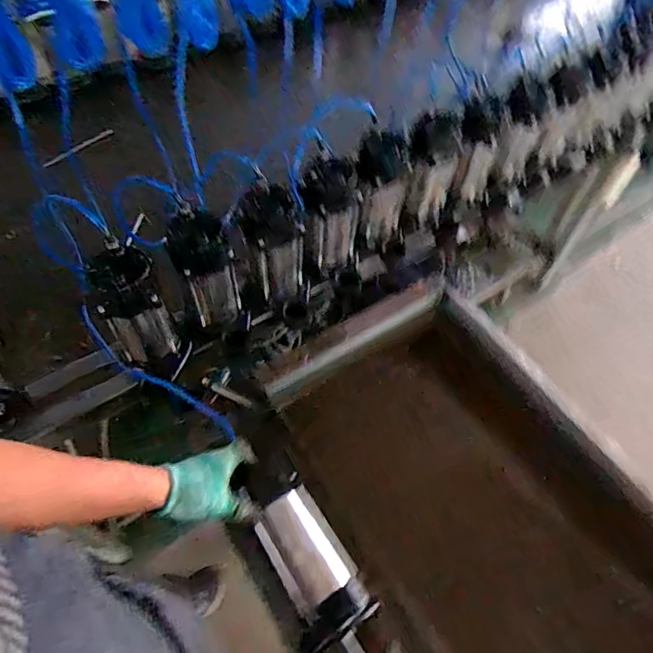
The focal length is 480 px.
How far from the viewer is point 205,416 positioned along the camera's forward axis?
0.774 metres

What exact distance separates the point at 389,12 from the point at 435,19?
0.454 ft

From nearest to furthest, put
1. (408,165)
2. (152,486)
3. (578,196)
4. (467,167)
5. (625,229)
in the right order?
1. (152,486)
2. (408,165)
3. (467,167)
4. (578,196)
5. (625,229)

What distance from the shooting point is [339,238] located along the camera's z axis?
0.890m

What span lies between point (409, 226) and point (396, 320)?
0.731 ft

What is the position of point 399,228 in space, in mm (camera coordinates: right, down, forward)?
(150, -202, 989)

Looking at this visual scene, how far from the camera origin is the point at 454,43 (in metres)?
1.329

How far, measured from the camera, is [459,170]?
3.433 ft

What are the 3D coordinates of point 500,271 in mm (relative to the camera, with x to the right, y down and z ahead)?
(714, -224, 1968)

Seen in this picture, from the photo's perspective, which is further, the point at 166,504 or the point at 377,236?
the point at 377,236

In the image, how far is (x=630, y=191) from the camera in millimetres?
2143

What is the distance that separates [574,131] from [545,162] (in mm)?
91

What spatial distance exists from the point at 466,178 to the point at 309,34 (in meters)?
0.460

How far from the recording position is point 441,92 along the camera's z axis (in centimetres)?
124.5

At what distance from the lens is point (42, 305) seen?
818 millimetres

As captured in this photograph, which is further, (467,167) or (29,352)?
(467,167)

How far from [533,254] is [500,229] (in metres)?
0.165

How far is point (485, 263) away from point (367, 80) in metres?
0.900

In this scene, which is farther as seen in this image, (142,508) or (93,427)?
(93,427)

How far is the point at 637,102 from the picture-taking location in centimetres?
130.1

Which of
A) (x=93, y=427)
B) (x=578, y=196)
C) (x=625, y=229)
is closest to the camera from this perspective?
(x=93, y=427)

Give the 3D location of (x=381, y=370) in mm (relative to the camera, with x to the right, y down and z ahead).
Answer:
(121, 97, 1066)

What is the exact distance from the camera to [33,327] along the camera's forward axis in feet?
2.686
